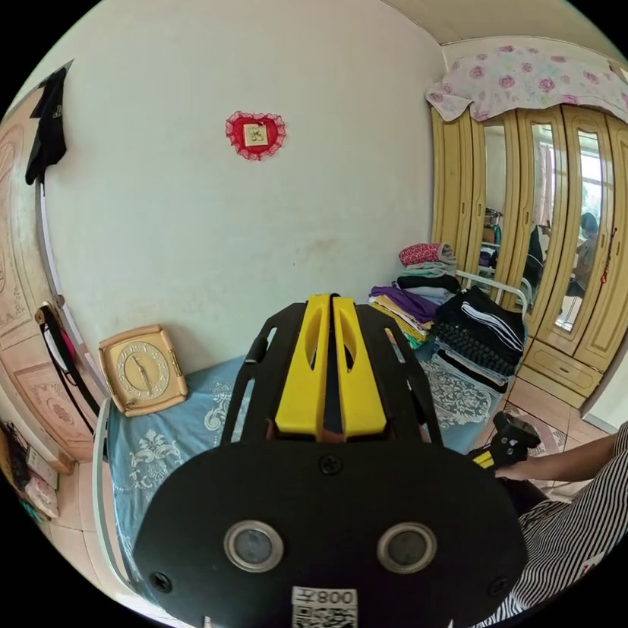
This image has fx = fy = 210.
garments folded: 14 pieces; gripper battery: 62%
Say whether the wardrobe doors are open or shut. Shut
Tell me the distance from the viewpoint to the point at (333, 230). About 1.100 m
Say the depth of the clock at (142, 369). About 0.752 m
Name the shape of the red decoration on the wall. Heart-shaped
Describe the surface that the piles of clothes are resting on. The clothes are on a bed with a blue, white-patterned cover.
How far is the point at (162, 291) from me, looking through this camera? About 0.778 m
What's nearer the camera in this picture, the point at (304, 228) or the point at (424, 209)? The point at (304, 228)
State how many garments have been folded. 14 pieces have been folded.
